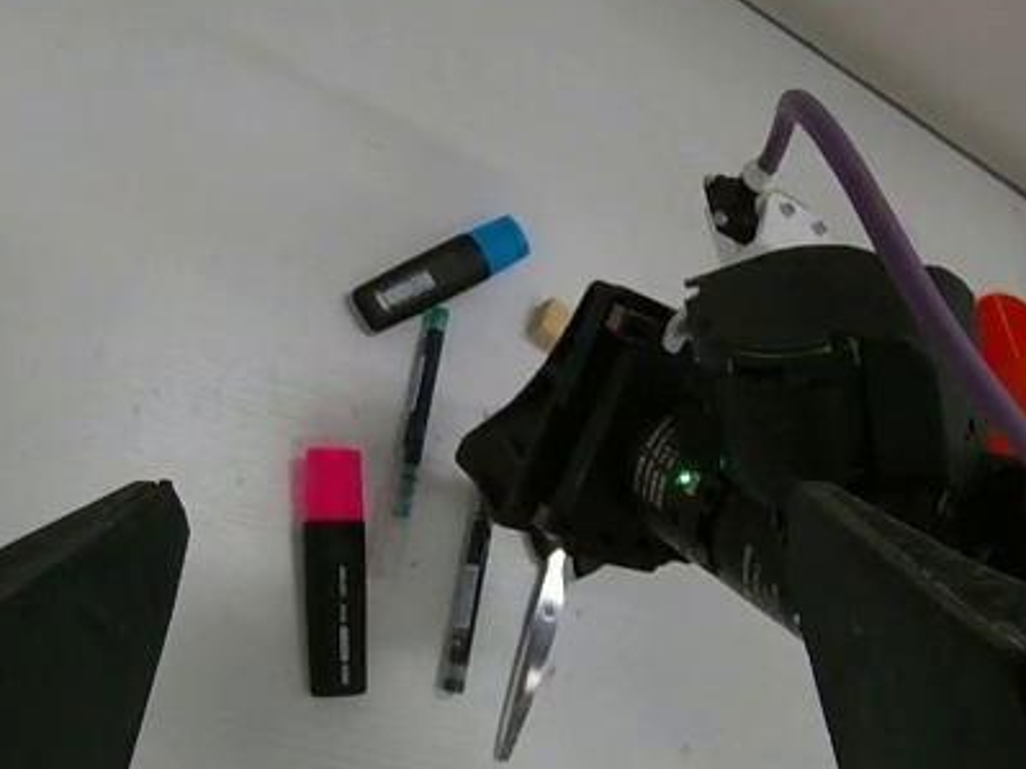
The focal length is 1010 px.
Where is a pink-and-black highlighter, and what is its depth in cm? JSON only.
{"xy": [335, 495], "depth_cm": 42.8}
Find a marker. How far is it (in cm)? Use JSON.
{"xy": [430, 340], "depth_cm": 49.3}
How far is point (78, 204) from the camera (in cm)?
42.3
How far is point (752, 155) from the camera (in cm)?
69.7
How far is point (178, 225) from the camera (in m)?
0.45
